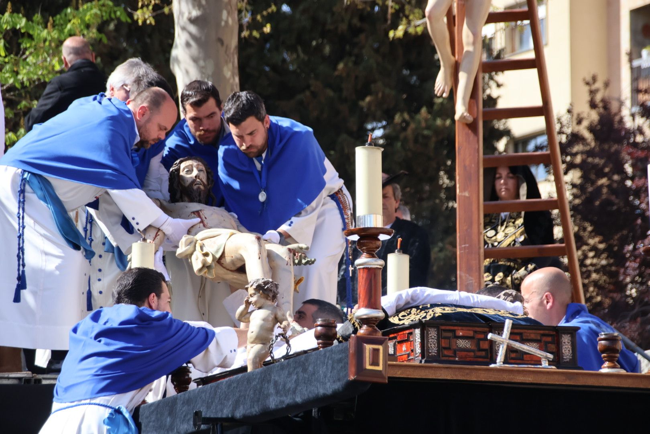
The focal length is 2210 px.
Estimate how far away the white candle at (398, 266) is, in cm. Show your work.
Edges: (398, 238), (397, 291)
Real span ~ 30.0 cm
Apparent span = sqrt((398 - 397)**2 + (291 - 238)**2) = 53 px
Depth = focal length * real span / apparent span = 2210 * 30.0 / 53 = 1250.9 cm
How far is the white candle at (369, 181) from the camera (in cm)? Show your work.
Edges: (369, 134), (370, 226)
Real span ~ 31.4 cm
Apparent span = sqrt((370 - 369)**2 + (226 - 134)**2) = 92 px
Depth = focal length * real span / apparent span = 2210 * 31.4 / 92 = 754.3 cm
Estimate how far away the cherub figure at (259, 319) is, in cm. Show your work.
Edges: (252, 280), (268, 355)
Real span ~ 30.9 cm
Apparent span = sqrt((268 - 252)**2 + (355 - 280)**2) = 77 px
Depth = focal length * real span / apparent span = 2210 * 30.9 / 77 = 886.9 cm
